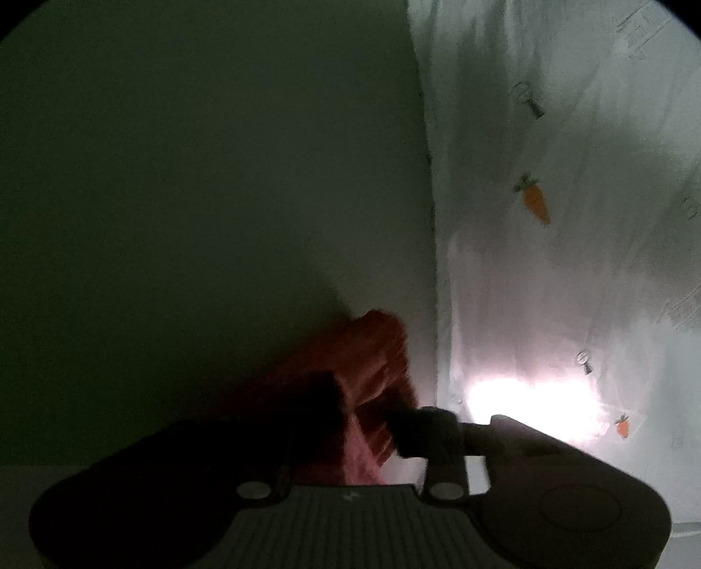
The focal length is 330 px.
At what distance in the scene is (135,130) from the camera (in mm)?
101

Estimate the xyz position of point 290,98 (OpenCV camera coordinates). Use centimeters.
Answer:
(-3.8, -13.9, 17.4)

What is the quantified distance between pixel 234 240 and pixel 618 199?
425mm

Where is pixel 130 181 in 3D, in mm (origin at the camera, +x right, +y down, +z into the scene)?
(-93, -57, 107)

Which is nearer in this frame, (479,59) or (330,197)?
(330,197)

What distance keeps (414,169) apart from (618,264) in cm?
30.3

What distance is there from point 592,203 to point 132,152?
448mm

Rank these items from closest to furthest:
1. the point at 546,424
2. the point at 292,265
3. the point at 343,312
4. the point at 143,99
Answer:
1. the point at 143,99
2. the point at 292,265
3. the point at 343,312
4. the point at 546,424

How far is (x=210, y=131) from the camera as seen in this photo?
13.4cm

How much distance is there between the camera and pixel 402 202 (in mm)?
341

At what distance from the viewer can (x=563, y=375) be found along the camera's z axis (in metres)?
0.454

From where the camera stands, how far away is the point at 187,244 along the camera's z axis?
0.458 ft

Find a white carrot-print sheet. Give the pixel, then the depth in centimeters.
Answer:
[548, 219], 34.9 centimeters

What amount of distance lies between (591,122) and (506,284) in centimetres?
26.0

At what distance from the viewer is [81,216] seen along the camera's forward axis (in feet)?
0.299

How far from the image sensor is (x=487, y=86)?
29.4 centimetres

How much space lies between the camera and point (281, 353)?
21.2cm

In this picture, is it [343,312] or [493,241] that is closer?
[343,312]
